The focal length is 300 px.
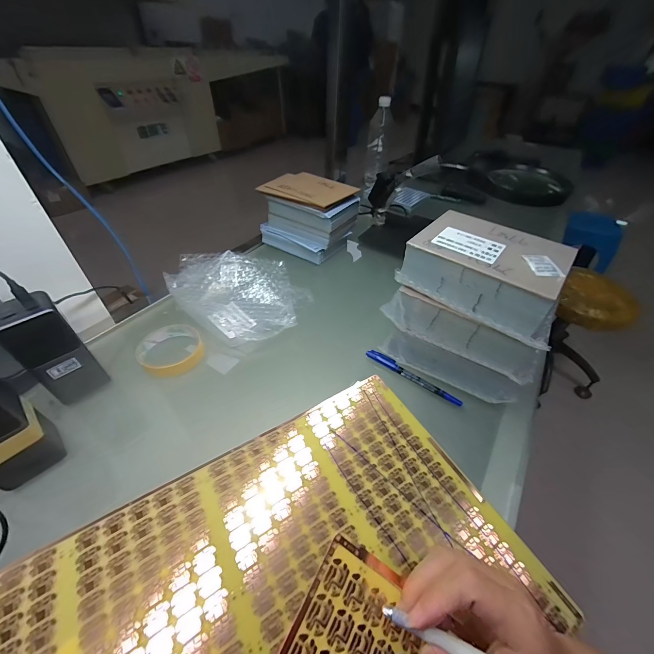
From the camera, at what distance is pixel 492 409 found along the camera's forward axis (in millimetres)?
383

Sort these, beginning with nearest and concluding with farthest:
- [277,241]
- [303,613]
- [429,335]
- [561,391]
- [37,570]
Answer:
1. [303,613]
2. [37,570]
3. [429,335]
4. [277,241]
5. [561,391]

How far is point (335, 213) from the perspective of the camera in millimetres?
547

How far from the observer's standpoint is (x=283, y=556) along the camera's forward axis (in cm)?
40.1

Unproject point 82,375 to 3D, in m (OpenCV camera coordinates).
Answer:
(-0.290, 0.057, 0.356)

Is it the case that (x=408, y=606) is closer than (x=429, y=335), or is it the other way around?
(x=408, y=606)

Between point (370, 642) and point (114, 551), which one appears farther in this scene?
point (114, 551)

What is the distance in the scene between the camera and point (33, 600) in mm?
236

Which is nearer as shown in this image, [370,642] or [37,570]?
[370,642]

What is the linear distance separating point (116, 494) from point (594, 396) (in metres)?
1.625

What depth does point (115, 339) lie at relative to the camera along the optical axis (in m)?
0.466

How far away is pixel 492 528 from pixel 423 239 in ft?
0.987

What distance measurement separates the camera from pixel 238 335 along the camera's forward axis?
1.410 feet

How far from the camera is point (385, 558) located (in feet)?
0.880

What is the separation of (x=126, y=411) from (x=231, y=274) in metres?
0.271

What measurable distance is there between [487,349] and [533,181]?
0.354m

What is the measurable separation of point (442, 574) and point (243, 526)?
31.8 centimetres

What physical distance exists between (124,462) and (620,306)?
1.352 m

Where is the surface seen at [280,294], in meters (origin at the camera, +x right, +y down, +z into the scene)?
(-0.077, -0.055, 0.501)

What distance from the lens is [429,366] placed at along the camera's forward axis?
0.407 meters

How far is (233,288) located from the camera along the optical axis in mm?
489

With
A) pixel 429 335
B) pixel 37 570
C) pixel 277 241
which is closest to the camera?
pixel 37 570

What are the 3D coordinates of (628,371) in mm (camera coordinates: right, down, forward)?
(1171, 173, 1169)
